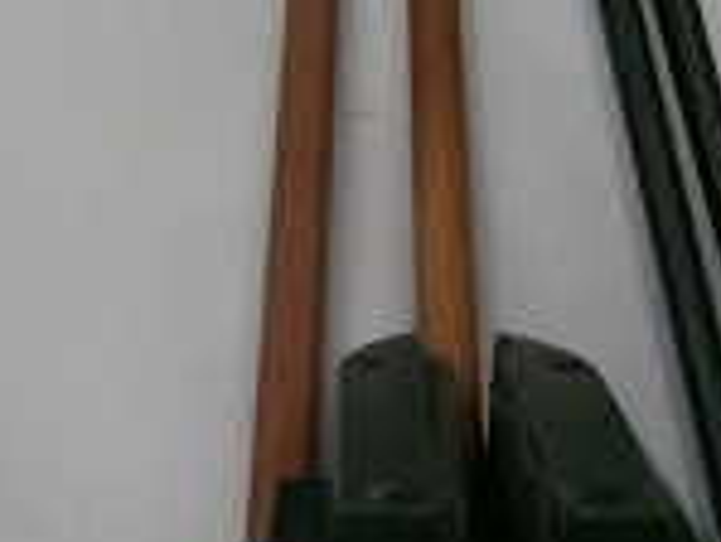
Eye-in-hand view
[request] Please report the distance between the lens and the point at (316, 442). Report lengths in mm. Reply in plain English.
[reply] The z-distance from the camera to the point at (316, 442) is 97 mm.
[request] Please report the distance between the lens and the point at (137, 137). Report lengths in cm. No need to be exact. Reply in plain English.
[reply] From the viewpoint of this photo, the point at (137, 137) is 13 cm away.
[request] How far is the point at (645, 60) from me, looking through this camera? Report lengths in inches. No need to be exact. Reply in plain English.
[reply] The point at (645, 60) sits 5 in from the camera.
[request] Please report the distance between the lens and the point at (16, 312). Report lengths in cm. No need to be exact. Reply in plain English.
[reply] The point at (16, 312) lies at roughly 12 cm from the camera.
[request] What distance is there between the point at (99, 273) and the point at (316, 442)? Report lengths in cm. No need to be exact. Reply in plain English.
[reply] The point at (99, 273) and the point at (316, 442) are 4 cm apart.
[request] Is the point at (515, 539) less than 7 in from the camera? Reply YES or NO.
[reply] YES.
